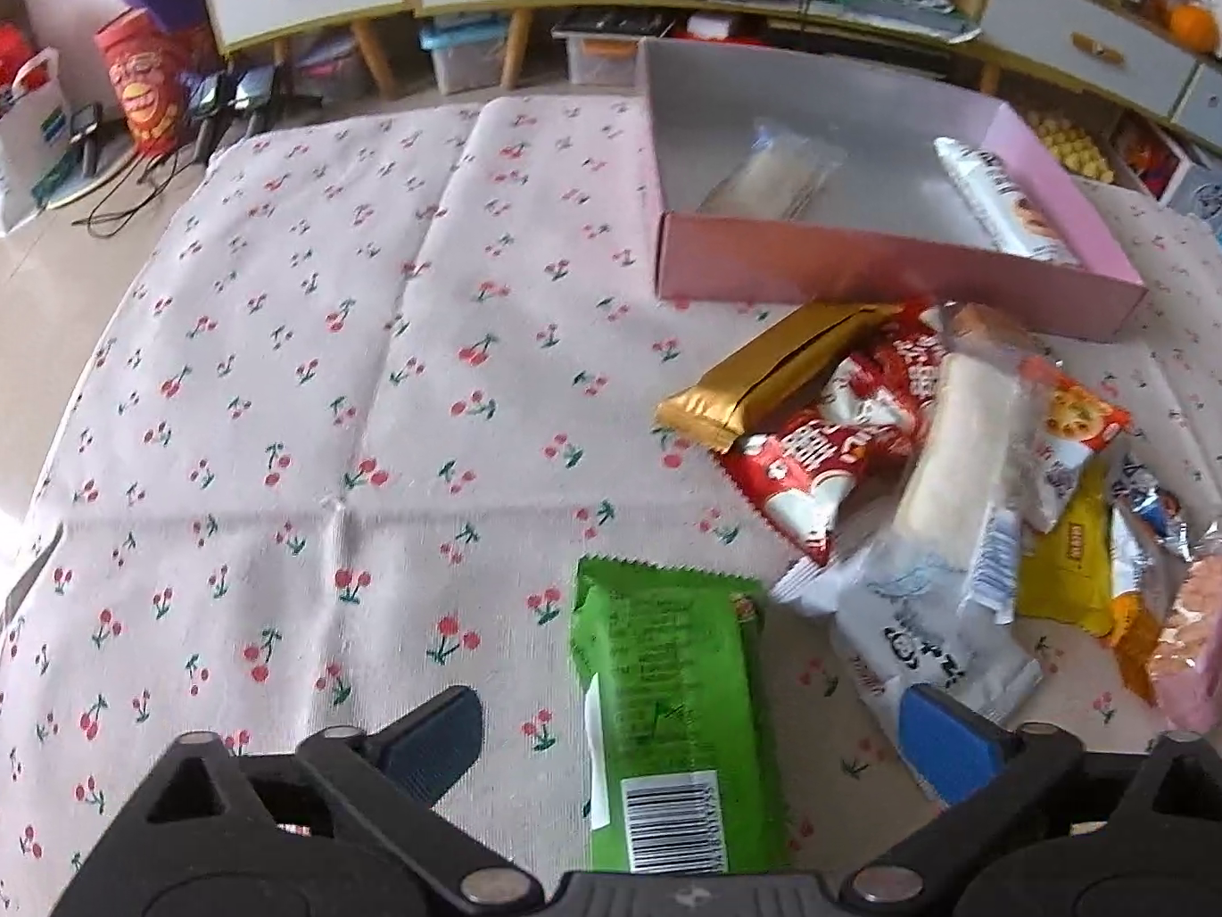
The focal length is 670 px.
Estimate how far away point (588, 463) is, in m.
0.228
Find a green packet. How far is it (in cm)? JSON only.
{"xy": [668, 698], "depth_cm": 15.2}
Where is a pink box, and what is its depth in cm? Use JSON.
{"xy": [884, 262], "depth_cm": 25.3}
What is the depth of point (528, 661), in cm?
19.6
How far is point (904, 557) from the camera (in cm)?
19.4
